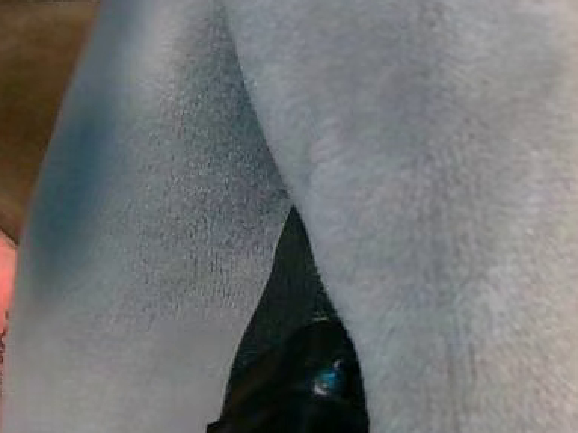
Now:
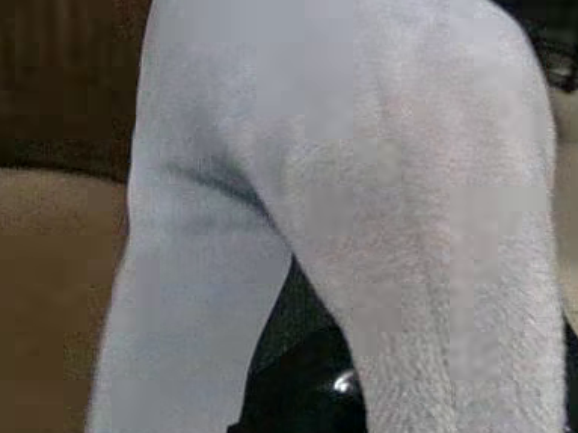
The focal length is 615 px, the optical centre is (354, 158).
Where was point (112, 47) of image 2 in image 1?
out of view
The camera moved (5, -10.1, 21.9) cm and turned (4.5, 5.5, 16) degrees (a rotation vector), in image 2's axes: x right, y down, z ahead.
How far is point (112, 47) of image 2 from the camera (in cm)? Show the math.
Same point in image 1: out of view, so can't triangulate
Depth by eye ≈ 69.4 cm
